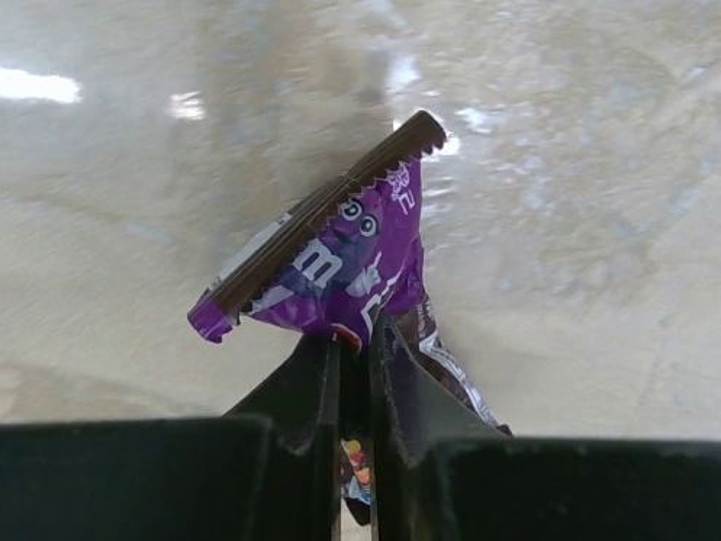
viewer distance to the purple candy packet at x=350, y=258: 0.11 meters.
pixel x=311, y=5 distance from lens: 0.12 meters.
pixel x=614, y=496-pixel x=607, y=292 closer to camera: Pixel x=614, y=496.
distance from pixel x=444, y=257 to the purple candy packet at x=350, y=258: 0.06 meters.
more remote of pixel x=473, y=314 and pixel x=525, y=519: Pixel x=473, y=314.
pixel x=110, y=35 or pixel x=444, y=257 nearer camera: Pixel x=110, y=35.
